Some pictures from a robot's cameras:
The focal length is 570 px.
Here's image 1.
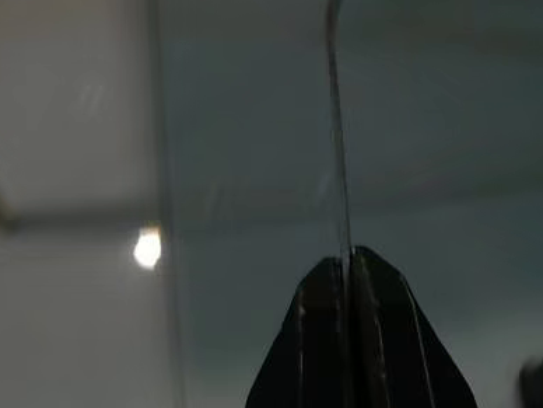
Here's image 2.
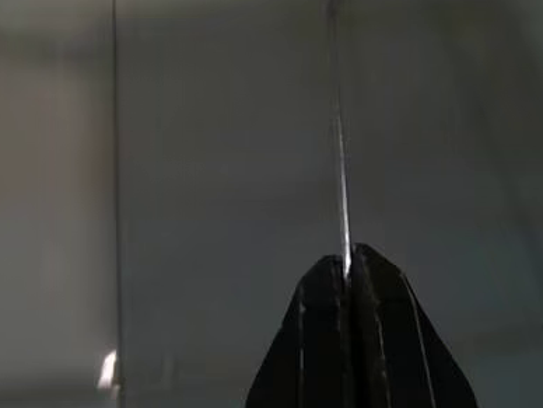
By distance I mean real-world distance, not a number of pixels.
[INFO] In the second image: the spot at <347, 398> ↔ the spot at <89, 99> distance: 96.7 cm.
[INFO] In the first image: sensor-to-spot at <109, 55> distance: 85.0 cm.
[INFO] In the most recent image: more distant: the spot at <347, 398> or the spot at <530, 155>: The spot at <530, 155>.
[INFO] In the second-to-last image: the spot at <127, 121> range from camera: 82.1 cm.
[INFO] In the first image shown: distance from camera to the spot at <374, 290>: 9.1 cm.
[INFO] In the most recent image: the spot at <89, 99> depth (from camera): 96.4 cm.
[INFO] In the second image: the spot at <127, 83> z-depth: 97.7 cm.
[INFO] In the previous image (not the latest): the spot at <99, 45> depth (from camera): 85.5 cm.
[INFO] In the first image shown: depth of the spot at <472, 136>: 81.5 cm.
